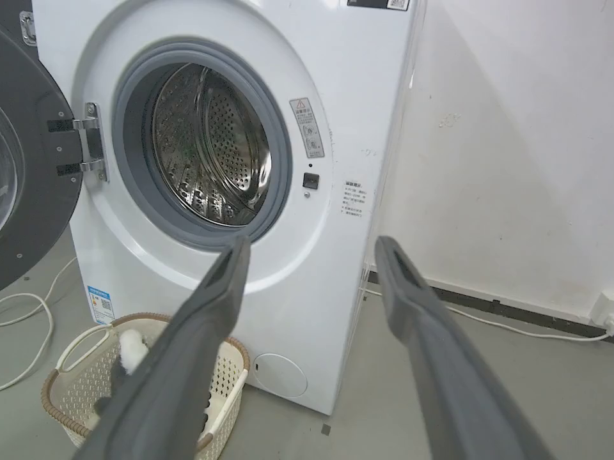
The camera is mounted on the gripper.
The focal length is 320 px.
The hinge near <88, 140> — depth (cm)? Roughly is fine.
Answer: 55
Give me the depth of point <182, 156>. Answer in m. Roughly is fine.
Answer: 0.72
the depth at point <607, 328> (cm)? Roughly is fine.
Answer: 86
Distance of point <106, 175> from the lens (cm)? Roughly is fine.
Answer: 58
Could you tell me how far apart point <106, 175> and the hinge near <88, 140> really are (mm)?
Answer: 67
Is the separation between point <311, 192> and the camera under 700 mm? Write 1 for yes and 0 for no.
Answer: 1
